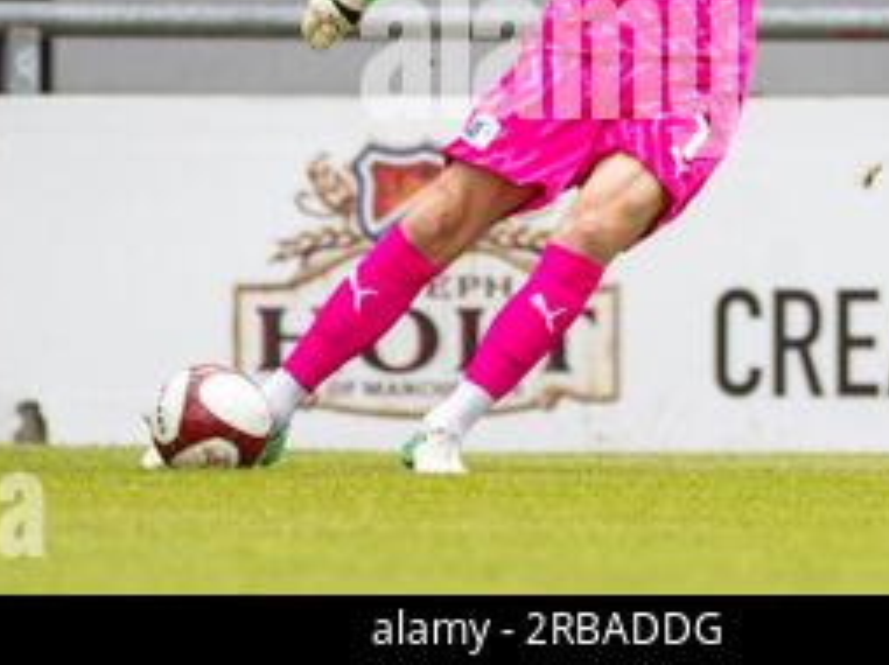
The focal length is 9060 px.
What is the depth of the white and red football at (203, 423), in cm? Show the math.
Edges: (147, 419), (274, 419)
Real size ≈ 26.9 cm
Apparent size = 274 − 147 = 127 px
Depth = focal length × real size ÷ apparent size = 9060 × 26.9 ÷ 127 = 1919.0 cm
